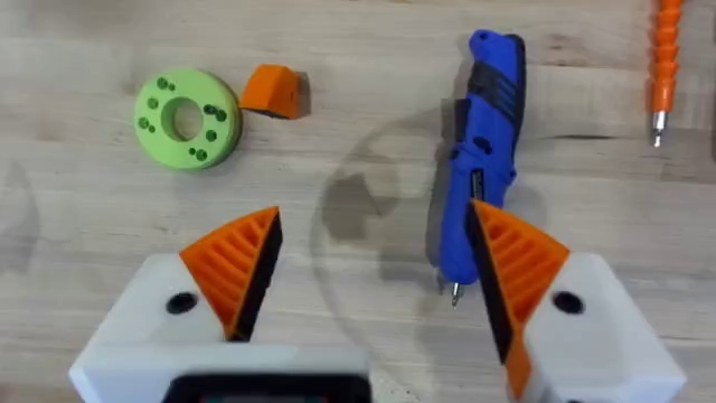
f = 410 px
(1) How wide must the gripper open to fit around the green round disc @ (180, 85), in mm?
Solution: 90
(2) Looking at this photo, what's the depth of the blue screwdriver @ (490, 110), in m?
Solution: 0.317
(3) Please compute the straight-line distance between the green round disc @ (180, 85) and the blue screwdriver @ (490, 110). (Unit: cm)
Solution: 25.7
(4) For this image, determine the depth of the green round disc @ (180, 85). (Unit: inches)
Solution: 13.7
